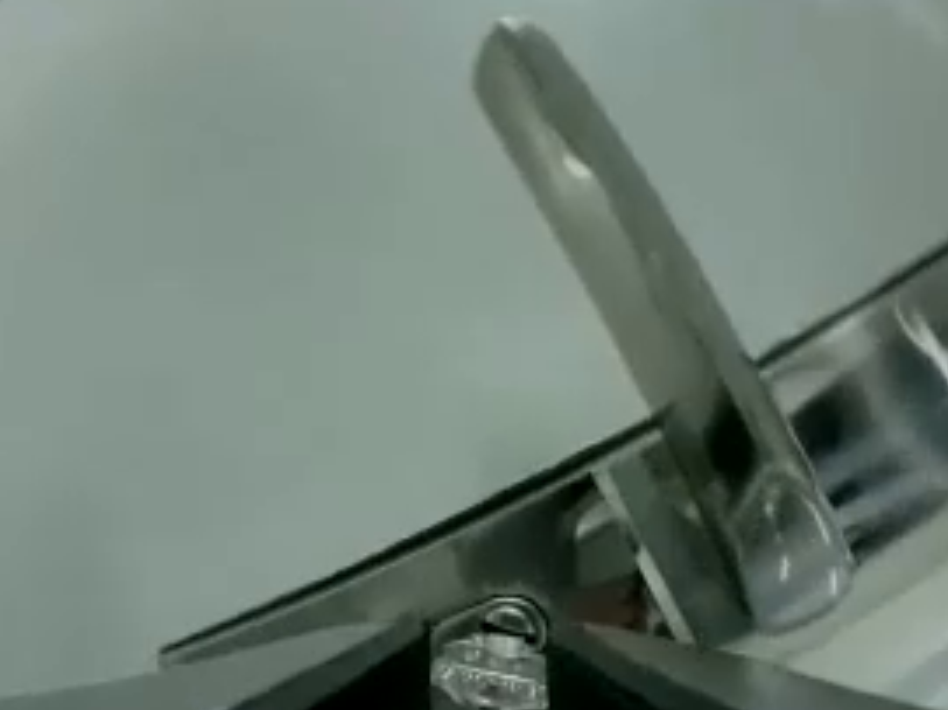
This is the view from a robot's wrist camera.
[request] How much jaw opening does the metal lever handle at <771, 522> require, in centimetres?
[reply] about 2.0cm
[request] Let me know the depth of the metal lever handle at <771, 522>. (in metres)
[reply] about 0.086m
